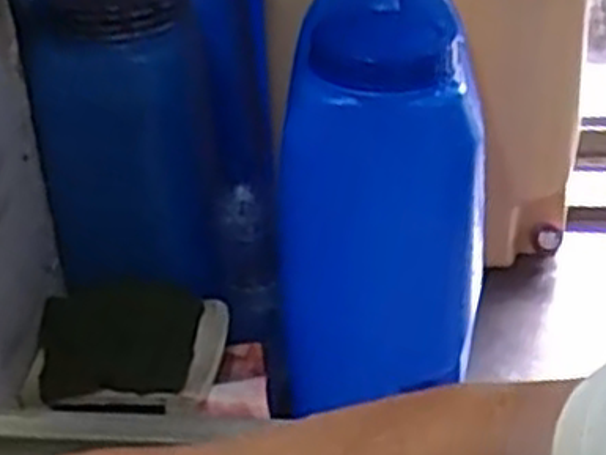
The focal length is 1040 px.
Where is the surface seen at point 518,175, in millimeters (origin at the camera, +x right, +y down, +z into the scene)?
(274, -66, 1304)

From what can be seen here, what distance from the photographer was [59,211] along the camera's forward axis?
1.014m

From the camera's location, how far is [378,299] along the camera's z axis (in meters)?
1.000

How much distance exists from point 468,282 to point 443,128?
19.3 cm

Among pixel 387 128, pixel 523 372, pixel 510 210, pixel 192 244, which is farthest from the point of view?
pixel 510 210

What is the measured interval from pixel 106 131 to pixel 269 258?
232mm

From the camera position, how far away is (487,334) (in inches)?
48.14

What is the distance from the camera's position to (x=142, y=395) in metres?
0.923

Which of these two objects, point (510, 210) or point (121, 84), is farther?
point (510, 210)

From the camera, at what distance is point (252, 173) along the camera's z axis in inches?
43.36

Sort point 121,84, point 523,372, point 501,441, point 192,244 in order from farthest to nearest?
point 523,372
point 192,244
point 121,84
point 501,441

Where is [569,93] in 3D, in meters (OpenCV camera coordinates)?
(0.335, -0.169, 1.288)

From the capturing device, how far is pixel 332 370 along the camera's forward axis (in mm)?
1040

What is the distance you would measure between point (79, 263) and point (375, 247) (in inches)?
11.70

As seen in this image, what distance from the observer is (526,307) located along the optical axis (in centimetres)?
127.3

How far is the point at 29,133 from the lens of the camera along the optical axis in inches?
37.91

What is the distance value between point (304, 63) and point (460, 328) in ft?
1.081

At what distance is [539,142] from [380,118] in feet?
1.642

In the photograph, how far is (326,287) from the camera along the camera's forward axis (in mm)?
993

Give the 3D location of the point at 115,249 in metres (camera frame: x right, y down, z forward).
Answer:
(-0.185, 0.022, 1.042)

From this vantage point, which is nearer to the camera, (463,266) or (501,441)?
(501,441)

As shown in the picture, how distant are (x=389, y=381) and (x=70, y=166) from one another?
0.376 m
